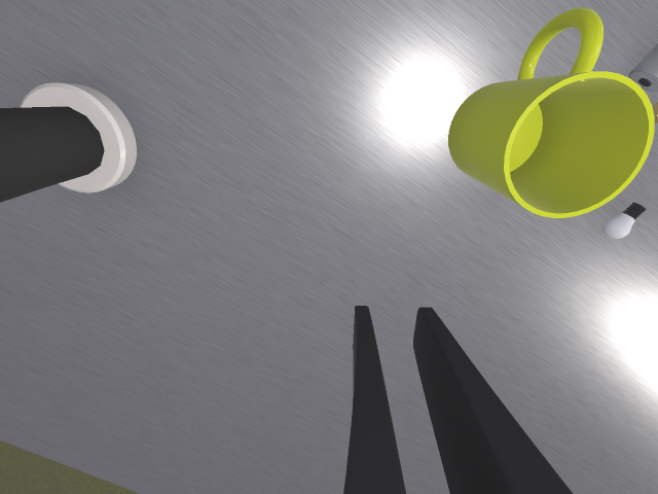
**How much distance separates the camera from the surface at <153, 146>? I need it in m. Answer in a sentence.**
The z-distance from the camera to the surface at <153, 146> is 0.301 m.

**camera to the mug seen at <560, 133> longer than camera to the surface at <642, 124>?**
Yes

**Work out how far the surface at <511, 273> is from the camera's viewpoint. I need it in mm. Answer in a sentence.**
Relative to the camera, the surface at <511, 273> sits at a depth of 341 mm.

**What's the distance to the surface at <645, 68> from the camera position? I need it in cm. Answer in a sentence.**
The z-distance from the camera to the surface at <645, 68> is 24.8 cm.

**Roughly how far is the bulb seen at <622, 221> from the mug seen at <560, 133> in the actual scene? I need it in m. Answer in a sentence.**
Between the bulb seen at <622, 221> and the mug seen at <560, 133>, the distance is 0.114 m.

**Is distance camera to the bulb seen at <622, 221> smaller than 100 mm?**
No

